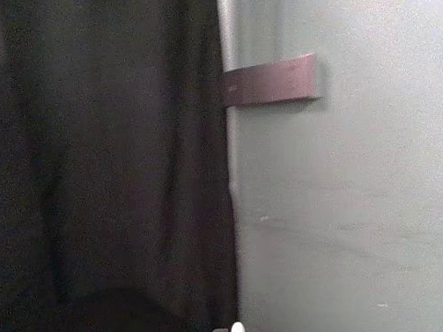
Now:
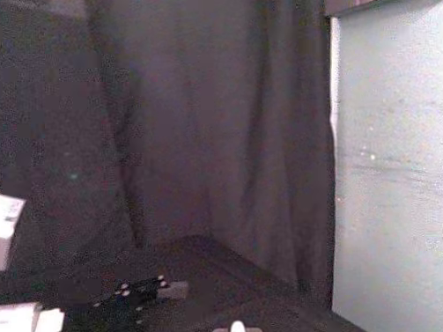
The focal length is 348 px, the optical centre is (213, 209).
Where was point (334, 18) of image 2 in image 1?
[229, 110]
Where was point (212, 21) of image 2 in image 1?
[132, 104]
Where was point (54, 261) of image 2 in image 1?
out of view
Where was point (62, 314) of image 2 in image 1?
out of view
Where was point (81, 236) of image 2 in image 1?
[2, 294]
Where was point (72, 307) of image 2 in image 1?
out of view
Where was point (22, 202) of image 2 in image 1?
out of view
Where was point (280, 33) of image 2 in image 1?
[190, 116]
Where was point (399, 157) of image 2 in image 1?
[283, 219]
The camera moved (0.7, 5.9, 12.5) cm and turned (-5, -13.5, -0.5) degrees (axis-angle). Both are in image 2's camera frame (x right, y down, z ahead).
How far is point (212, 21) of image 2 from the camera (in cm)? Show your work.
In image 1: (132, 104)
Lens distortion: small
With the camera's turn undone = (132, 104) rotated by (5, 13.5, 0.5) degrees = (215, 73)
Disparity in y = 73 - 21 = 52 px
Pixels from centre = 73 - 209 = -136 px
Depth = (focal length * move down - pixels from centre * move ahead) / disparity = (348 * 5.9 - (-136) * 12.5) / 52 = (2053.2 - (-1700)) / 52 = 3753.2 / 52 = 72.2 cm
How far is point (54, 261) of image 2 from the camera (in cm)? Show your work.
In image 1: out of view, so can't triangulate
Depth ≈ 74.3 cm
